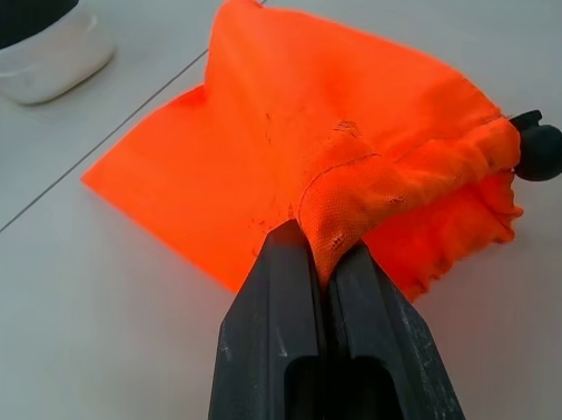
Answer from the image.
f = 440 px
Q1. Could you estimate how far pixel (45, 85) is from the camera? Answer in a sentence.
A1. Its depth is about 30.1 centimetres.

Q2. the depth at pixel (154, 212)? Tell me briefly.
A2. Somewhere near 19.2 centimetres.

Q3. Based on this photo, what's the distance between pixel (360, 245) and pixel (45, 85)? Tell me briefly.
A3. About 30.1 centimetres apart.

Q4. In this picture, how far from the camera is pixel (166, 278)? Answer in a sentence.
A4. The depth is 16.5 centimetres.

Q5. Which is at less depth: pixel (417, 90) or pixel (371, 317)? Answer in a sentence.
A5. The nearer one is pixel (371, 317).

